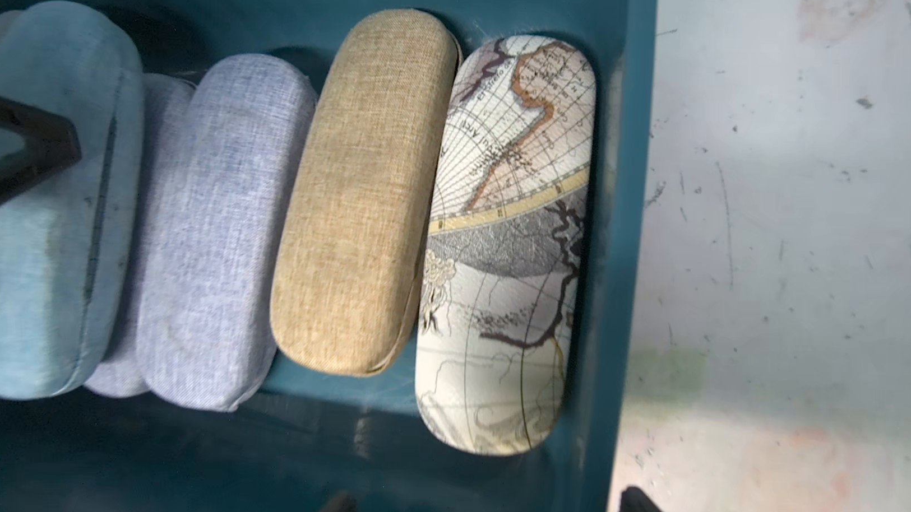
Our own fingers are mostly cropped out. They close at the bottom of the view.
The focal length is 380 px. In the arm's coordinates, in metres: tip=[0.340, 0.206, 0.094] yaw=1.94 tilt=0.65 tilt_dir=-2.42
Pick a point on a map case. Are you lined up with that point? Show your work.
Map case: pixel (511, 245)
Where the gripper would land if lowered vertically: (509, 450)
Gap right in the picture ≈ 0.003 m
Gap up in the picture ≈ 0.072 m
Picture right, in the arm's axes = (cos(yaw), sin(yaw)) = (cos(1.94), sin(1.94)) = (-0.361, 0.933)
Picture up, in the arm's axes = (-sin(yaw), cos(yaw)) = (-0.933, -0.361)
Move = gap right × picture right + gap up × picture up = 0.003 × (-0.361, 0.933) + 0.072 × (-0.933, -0.361) = (-0.068, -0.023) m
New position = tip + move = (0.340, 0.206) + (-0.068, -0.023) = (0.272, 0.183) m
Distance to move = √((-0.068)² + (-0.023)²) = 0.072 m
Lined up (within 0.02 m)? 0.072 ≥ 0.02, so no
